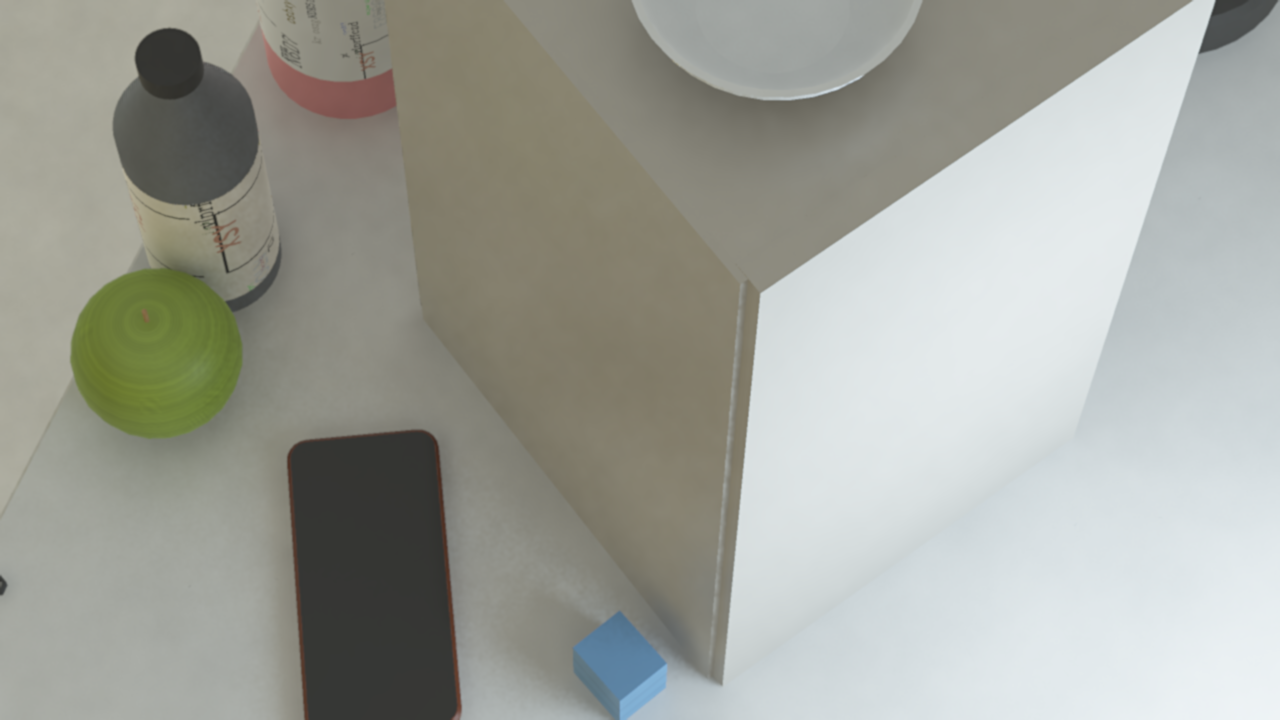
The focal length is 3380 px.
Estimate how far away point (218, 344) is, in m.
1.623
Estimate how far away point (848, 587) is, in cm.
162.4
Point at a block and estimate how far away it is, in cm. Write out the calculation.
Position in the image: (619, 667)
Endpoints: (590, 633), (649, 700)
Span in pixels = √((649 − 590)² + (700 − 633)²) = 89 px
Real span ≈ 4.3 cm
Depth = focal length × real span / span in pixels = 3380 × 4.3 / 89 = 163.3 cm
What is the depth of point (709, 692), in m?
1.619
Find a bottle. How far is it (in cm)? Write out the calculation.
Position in the image: (197, 170)
Endpoints: (128, 187), (262, 154)
Span in pixels = √((262 − 128)² + (187 − 154)²) = 138 px
Real span ≈ 6.5 cm
Depth = focal length × real span / span in pixels = 3380 × 6.5 / 138 = 159.2 cm
